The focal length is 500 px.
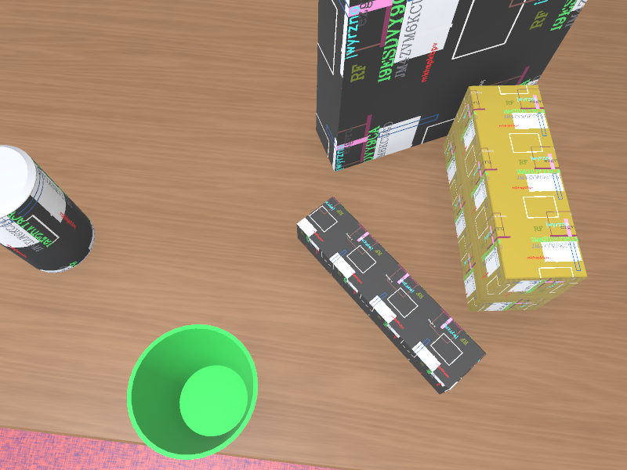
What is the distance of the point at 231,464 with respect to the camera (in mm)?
1057

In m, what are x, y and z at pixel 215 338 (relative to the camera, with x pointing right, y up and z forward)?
(-0.075, -0.079, 0.380)

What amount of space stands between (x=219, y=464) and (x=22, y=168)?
86.4 cm

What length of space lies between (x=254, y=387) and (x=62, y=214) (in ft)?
0.72

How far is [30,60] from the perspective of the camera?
57.5 cm

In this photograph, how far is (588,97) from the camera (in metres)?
0.56

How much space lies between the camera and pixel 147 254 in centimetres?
48.1

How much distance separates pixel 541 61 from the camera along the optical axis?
1.548ft

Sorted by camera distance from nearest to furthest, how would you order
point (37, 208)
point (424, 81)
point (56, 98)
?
point (37, 208) < point (424, 81) < point (56, 98)

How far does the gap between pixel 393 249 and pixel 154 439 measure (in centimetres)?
26.7

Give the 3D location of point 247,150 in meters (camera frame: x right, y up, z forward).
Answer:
(-0.070, 0.090, 0.529)

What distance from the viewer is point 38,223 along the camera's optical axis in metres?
0.40

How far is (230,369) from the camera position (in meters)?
0.43

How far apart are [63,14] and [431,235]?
0.51m

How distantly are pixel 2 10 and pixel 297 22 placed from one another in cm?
35.6

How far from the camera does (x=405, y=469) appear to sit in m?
0.41

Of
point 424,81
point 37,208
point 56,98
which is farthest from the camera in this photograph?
point 56,98

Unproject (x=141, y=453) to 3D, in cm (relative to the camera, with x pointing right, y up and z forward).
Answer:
(-36.5, -46.5, 106.4)

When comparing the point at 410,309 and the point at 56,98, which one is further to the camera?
the point at 56,98

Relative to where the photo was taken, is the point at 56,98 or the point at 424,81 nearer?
the point at 424,81

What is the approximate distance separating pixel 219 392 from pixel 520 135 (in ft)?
1.10

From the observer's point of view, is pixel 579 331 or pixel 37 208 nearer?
pixel 37 208

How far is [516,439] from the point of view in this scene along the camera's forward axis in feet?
1.37
